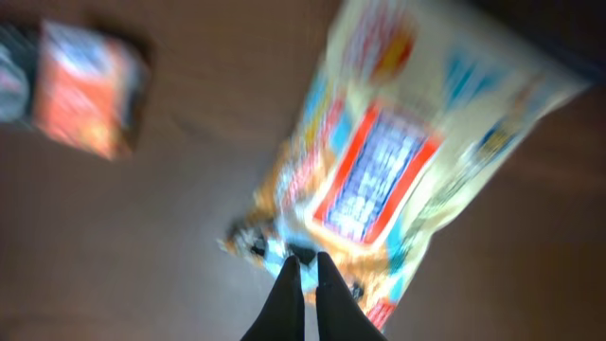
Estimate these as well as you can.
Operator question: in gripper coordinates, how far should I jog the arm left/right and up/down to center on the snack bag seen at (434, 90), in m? 0.082 to the right, 0.037 up
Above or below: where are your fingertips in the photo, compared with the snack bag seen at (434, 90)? below
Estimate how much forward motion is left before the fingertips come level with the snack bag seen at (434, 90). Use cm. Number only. 12.0
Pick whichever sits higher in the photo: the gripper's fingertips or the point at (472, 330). the gripper's fingertips
